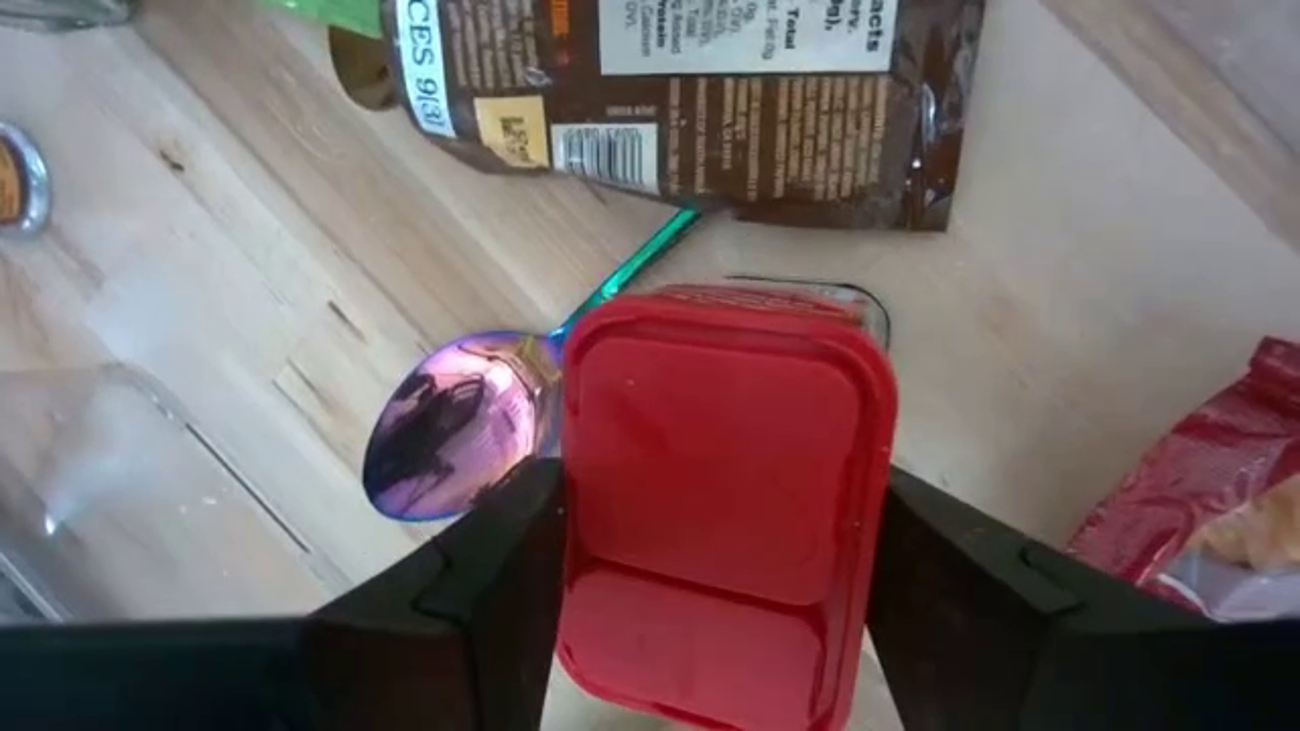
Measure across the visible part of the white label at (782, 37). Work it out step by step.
Real size ~ 6.1 cm
Edge pixels: (600, 37), (892, 37)
Size in pixels = 892 - 600 = 292 px
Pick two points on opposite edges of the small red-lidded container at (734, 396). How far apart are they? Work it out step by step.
Real size ~ 4.3 cm
Edge pixels: (569, 502), (878, 511)
Size in pixels = sqrt((878 - 569)**2 + (511 - 502)**2) = 309 px
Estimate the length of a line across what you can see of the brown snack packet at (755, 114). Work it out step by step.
Real size ~ 12.2 cm
Edge pixels: (411, 114), (963, 114)
Size in pixels = 963 - 411 = 552 px
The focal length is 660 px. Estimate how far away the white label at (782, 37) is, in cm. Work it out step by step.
Distance = focal length * real size / size in pixels = 660 * 6.1 / 292 = 13.8 cm
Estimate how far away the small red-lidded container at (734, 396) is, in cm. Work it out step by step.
Distance = focal length * real size / size in pixels = 660 * 4.3 / 309 = 9.2 cm
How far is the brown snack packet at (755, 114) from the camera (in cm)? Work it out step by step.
Distance = focal length * real size / size in pixels = 660 * 12.2 / 552 = 14.6 cm
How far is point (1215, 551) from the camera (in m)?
0.117
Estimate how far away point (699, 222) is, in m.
0.165
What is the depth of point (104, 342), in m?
0.230
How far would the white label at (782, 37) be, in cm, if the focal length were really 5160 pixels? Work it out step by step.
Distance = focal length * real size / size in pixels = 5160 * 6.1 / 292 = 107.8 cm
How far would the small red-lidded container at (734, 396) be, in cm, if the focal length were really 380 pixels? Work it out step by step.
Distance = focal length * real size / size in pixels = 380 * 4.3 / 309 = 5.3 cm
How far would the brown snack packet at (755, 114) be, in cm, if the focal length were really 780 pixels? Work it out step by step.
Distance = focal length * real size / size in pixels = 780 * 12.2 / 552 = 17.2 cm
